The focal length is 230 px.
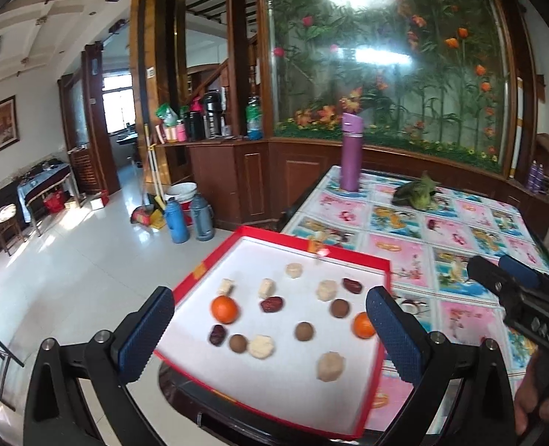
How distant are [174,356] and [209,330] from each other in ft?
0.184

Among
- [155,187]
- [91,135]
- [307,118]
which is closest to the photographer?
[307,118]

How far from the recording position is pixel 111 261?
4.915 feet

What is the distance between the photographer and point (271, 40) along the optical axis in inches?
46.71

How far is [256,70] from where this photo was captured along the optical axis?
146.3cm

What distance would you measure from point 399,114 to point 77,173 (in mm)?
4661

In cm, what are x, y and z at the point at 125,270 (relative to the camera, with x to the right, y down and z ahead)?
(-111.2, 35.4, 141.1)

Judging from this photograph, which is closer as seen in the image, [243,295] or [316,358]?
[316,358]

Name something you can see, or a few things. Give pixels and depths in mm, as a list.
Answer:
- green leafy vegetable (418, 194): 501 mm
- red-rimmed white tray (337, 401): 165 mm
- purple flask (350, 153): 581 mm

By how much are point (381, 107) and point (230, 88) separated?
1038 millimetres

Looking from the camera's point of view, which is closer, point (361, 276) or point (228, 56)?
point (361, 276)

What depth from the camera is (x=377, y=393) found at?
168mm

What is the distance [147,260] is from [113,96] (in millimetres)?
4357

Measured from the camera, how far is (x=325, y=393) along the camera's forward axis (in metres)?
0.173

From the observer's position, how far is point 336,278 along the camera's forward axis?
1.048 ft

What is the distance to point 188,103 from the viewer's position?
1.806 meters

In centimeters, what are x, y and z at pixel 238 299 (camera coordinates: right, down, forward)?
(-4.7, 10.2, 28.7)

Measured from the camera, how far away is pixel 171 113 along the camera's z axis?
5.213ft
